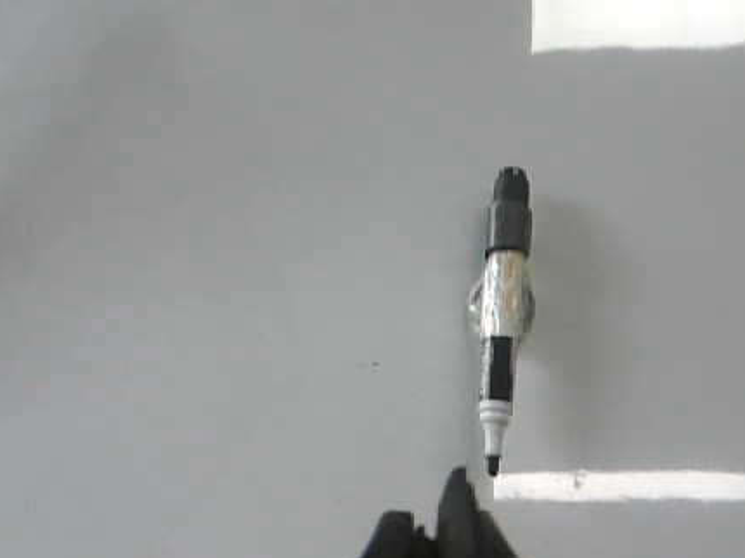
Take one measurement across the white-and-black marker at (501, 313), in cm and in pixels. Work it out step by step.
Physical span ~ 12.5 cm
Edges: (501, 170), (501, 454)
Apparent span = 454 - 170 = 284 px
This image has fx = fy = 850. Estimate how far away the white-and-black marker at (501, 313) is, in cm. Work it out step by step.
Depth = focal length * physical span / apparent span = 850 * 12.5 / 284 = 37.4 cm
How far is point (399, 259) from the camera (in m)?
0.388
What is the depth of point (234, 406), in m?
0.373
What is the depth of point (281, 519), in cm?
36.4
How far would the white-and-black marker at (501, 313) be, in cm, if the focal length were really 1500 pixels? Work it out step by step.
Depth = focal length * physical span / apparent span = 1500 * 12.5 / 284 = 66.0 cm
